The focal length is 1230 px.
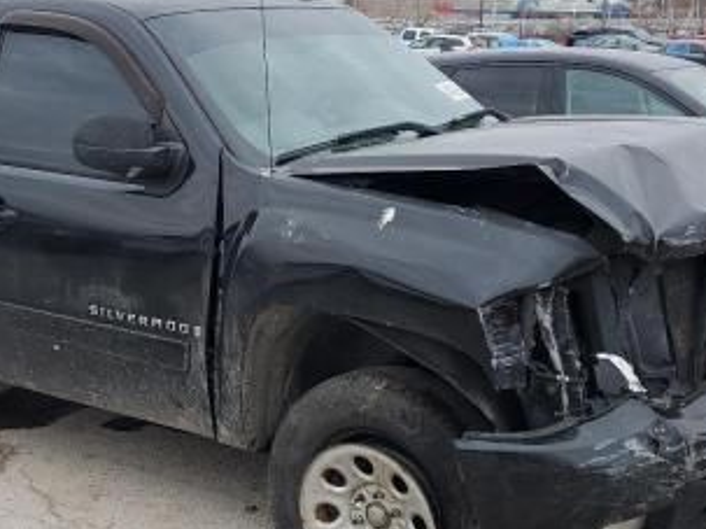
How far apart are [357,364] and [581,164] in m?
1.00

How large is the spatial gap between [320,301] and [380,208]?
1.09 feet

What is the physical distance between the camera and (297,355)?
4019 millimetres

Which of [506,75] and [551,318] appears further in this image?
[506,75]

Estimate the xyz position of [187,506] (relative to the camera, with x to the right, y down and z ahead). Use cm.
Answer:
(-63, 92, 461)

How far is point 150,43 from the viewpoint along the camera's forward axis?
4257 millimetres

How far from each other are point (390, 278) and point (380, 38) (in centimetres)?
195

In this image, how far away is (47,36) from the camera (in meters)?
4.54

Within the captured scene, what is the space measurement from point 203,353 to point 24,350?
2.98ft

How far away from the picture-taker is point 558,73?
810 centimetres

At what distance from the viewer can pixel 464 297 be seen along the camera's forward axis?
3362 mm

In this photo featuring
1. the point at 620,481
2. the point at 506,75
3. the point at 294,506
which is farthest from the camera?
the point at 506,75

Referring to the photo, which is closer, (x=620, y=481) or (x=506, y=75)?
(x=620, y=481)

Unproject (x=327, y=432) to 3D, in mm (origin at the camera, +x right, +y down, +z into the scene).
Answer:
(-79, 514, 3764)

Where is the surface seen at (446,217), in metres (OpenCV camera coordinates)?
(0.26, -0.13, 3.55)

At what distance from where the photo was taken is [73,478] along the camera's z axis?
4.84 meters

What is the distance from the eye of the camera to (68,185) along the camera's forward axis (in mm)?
4337

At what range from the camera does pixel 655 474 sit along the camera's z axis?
336cm

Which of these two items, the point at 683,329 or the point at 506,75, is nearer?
the point at 683,329

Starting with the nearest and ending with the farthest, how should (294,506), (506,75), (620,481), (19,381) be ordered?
(620,481)
(294,506)
(19,381)
(506,75)

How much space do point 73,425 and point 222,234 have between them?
6.30 ft

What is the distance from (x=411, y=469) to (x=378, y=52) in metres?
2.08

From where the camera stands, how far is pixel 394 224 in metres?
3.60
